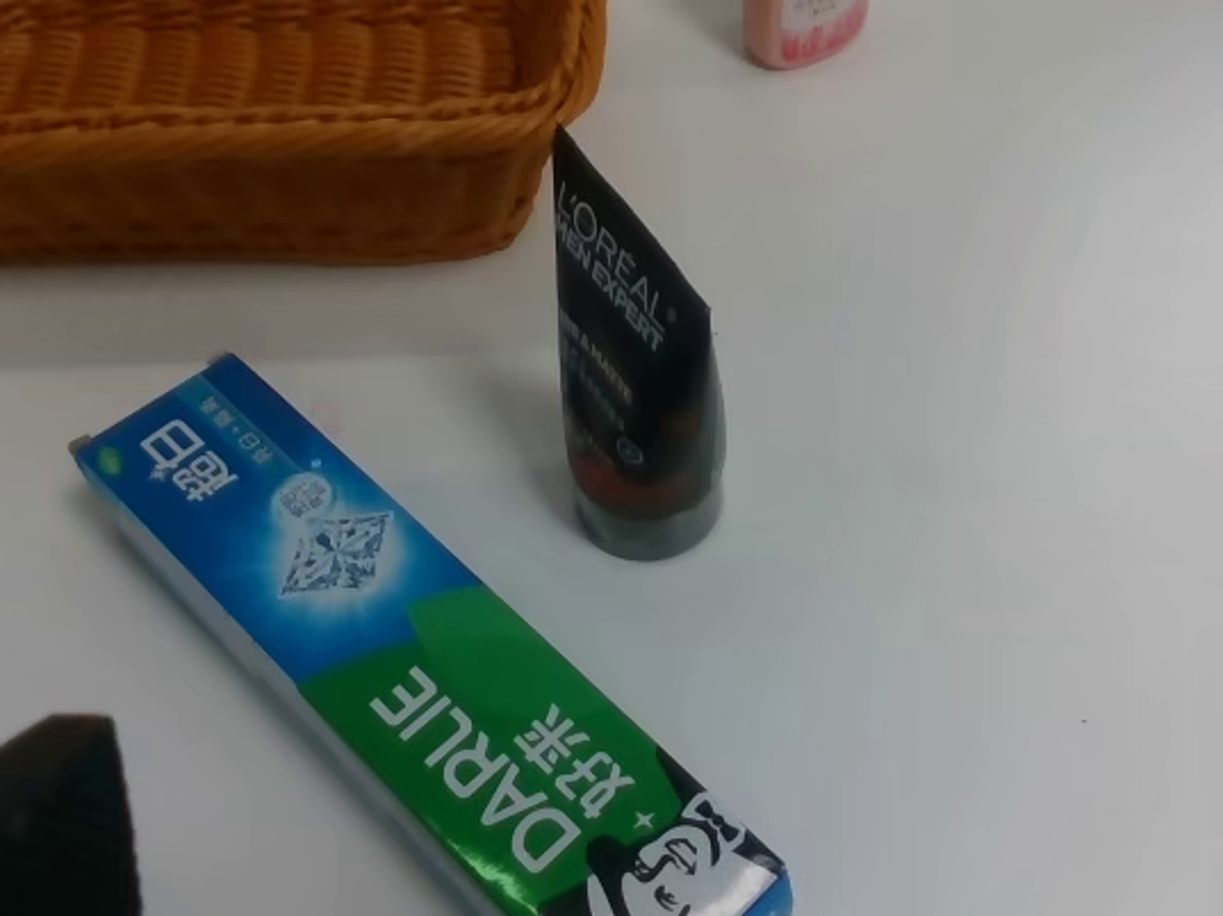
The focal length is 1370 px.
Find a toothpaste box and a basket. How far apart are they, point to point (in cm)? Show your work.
Toothpaste box: pixel (618, 880), depth ≈ 33.0 cm
Basket: pixel (329, 90), depth ≈ 54.0 cm
Difference across the image ≈ 27.5 cm
Depth difference = 54.0 - 33.0 = 21.0 cm
Distance = sqrt(difference across the image^2 + depth difference^2) = sqrt(27.5^2 + 21.0^2) = 34.6 cm
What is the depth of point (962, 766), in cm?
38.9
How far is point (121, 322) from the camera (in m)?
0.49
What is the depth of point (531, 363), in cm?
47.8
